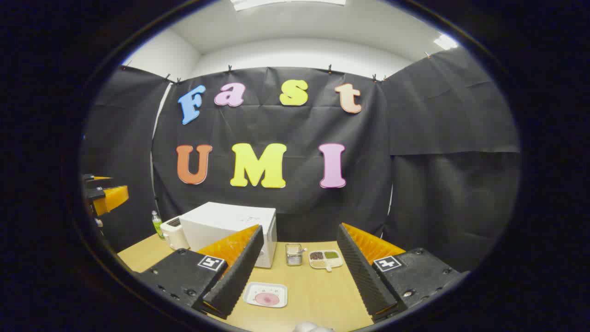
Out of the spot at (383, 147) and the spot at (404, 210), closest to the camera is the spot at (404, 210).
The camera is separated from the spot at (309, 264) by 21.8 inches.
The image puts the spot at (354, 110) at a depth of 35.0 inches.
